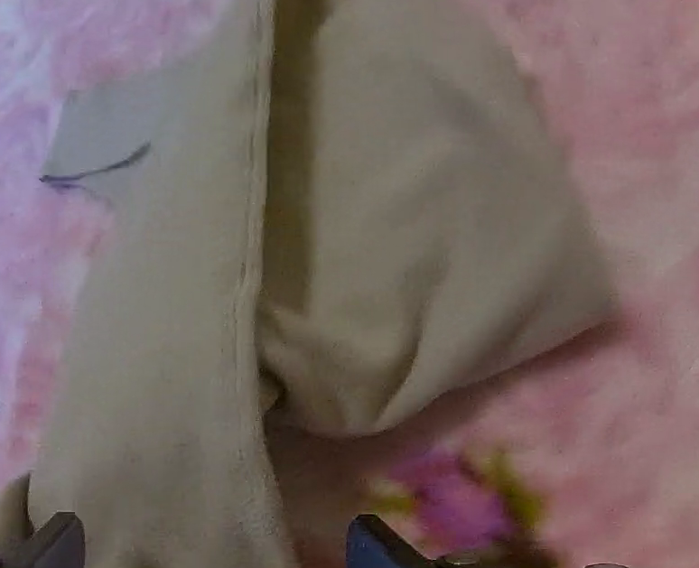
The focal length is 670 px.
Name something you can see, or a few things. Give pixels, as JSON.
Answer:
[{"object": "garment", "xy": [179, 320]}]

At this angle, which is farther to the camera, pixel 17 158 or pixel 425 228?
pixel 17 158

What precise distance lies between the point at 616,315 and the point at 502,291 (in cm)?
3.5

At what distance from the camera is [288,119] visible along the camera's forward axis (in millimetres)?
193

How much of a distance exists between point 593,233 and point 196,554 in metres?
0.134

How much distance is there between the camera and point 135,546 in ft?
0.489

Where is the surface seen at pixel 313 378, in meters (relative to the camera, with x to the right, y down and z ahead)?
(-0.008, 0.022, 0.152)

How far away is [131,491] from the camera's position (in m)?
0.152

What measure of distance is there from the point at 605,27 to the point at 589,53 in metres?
0.013

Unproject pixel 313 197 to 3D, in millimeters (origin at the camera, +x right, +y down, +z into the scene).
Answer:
(-9, -23, 181)

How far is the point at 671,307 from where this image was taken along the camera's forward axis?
161mm

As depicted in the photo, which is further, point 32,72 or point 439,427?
point 32,72

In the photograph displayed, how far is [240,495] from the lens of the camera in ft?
0.460

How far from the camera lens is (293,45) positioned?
8.01 inches

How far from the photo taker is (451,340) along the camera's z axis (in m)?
0.160

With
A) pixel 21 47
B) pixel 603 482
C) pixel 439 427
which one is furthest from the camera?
pixel 21 47

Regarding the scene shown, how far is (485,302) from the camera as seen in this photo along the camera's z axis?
16.0cm
